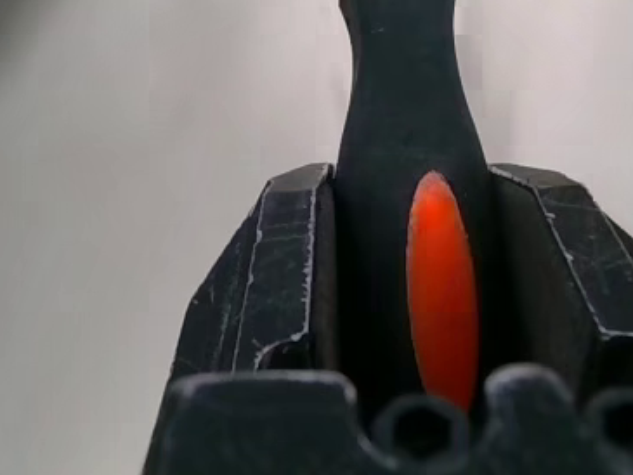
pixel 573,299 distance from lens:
0.07 meters
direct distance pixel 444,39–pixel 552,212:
0.04 meters
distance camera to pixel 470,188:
0.09 meters
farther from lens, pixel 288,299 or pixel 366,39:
pixel 366,39
